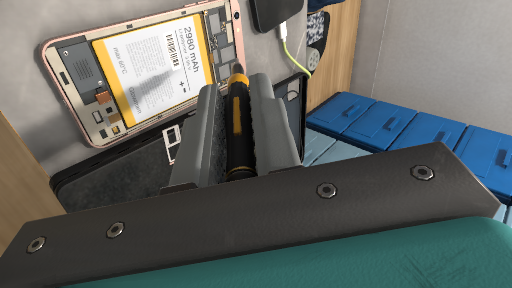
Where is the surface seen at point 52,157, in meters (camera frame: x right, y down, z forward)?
(-0.134, 0.009, 0.179)

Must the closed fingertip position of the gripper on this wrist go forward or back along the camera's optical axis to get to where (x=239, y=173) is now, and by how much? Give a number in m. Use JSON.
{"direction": "back", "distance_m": 0.051}

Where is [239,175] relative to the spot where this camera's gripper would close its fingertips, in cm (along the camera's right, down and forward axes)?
(0.4, 3.9, -5.2)

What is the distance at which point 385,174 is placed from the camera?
0.198 ft

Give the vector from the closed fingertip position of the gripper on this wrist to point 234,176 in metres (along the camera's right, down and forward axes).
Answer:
(0.002, 0.039, -0.052)

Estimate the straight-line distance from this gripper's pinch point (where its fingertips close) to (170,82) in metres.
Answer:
0.089

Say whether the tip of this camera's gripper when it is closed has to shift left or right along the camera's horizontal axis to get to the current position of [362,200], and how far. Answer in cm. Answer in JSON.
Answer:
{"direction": "right", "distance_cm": 3.2}

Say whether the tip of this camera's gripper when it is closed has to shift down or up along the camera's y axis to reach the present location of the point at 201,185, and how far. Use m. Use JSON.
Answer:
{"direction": "down", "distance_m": 0.041}

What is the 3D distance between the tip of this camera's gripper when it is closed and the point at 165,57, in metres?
0.088

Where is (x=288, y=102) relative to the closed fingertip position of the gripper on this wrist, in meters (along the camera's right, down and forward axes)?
(0.053, -0.028, 0.208)

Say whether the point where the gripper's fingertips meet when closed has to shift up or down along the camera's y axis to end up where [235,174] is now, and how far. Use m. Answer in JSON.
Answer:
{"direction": "down", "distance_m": 0.038}

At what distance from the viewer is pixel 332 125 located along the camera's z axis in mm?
1512

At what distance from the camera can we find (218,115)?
126mm

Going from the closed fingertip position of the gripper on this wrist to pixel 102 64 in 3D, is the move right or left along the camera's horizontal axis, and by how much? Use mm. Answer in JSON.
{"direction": "left", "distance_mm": 89}

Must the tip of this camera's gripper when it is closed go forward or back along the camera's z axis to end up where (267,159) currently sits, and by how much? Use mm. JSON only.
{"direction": "back", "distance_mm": 60}

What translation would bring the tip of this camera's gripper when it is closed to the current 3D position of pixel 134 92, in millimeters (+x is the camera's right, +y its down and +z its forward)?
(-78, -10, 46)

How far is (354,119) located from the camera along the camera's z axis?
1.546m
